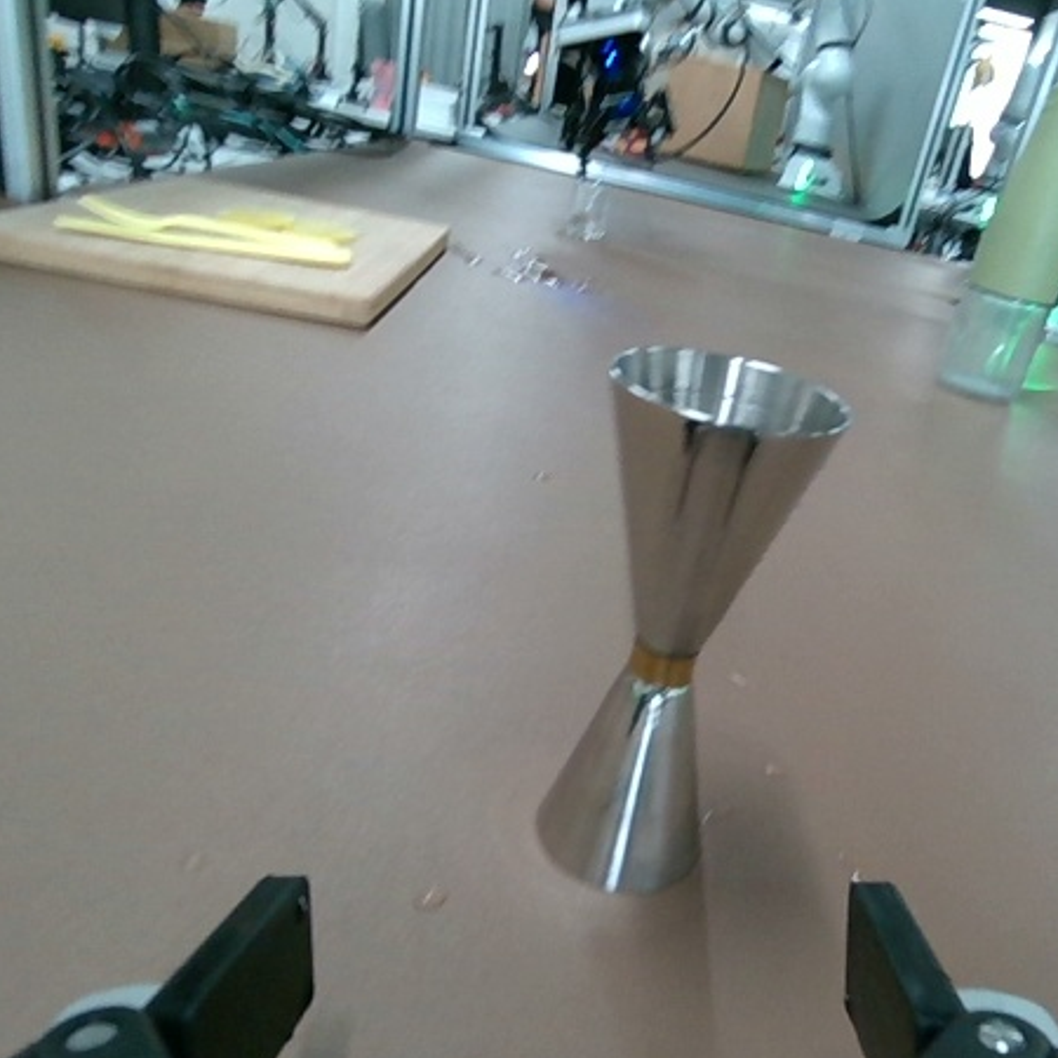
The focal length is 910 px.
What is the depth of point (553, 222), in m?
1.176
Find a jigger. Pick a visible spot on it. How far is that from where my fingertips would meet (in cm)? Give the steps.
Where the fingertips would meet: pixel (583, 897), depth ~ 16.4 cm
Jigger: pixel (722, 436), depth ~ 15.7 cm
Forward = object depth - fingertip depth = 15.7 - 16.4 = -0.7 cm
Right of the fingertips ~ 2.5 cm
Down from the fingertips ~ -8.2 cm
Straight-line distance = sqrt(forward**2 + right**2 + down**2) = sqrt((-0.7)**2 + 2.5**2 + (-8.2)**2) = 8.6 cm
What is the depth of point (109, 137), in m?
0.896
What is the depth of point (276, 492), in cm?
34.6
